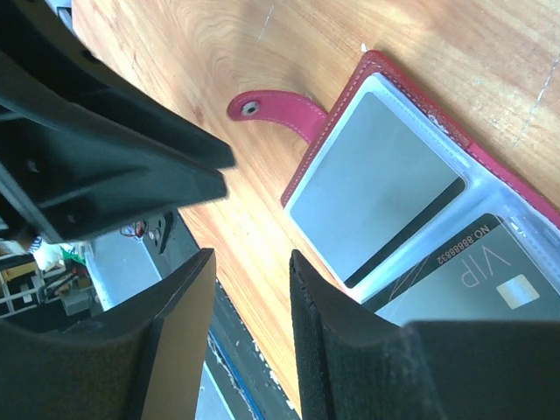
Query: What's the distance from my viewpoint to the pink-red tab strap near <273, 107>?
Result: 18.8 centimetres
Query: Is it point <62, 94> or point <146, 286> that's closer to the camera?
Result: point <62, 94>
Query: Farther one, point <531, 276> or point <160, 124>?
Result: point <160, 124>
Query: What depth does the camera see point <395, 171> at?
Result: 15.5 centimetres
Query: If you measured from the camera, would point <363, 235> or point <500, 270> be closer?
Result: point <500, 270>
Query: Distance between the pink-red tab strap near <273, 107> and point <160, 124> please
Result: 5.6 centimetres
